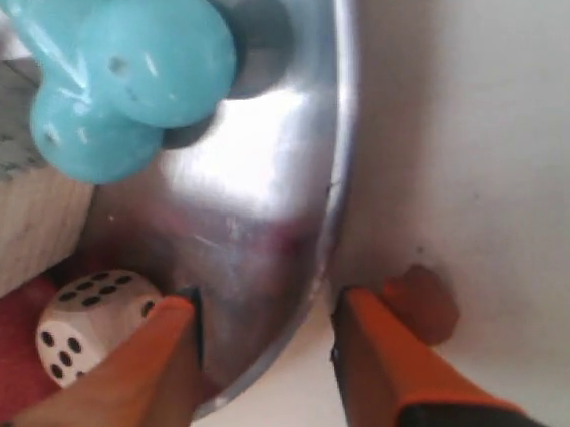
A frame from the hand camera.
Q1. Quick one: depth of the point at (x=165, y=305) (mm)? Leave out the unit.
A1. 103

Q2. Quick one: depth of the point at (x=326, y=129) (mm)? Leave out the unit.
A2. 114

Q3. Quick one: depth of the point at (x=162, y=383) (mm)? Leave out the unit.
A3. 82

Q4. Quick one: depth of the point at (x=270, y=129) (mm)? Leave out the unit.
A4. 120

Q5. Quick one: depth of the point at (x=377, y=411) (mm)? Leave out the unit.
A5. 89

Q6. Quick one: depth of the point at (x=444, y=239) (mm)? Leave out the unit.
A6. 119

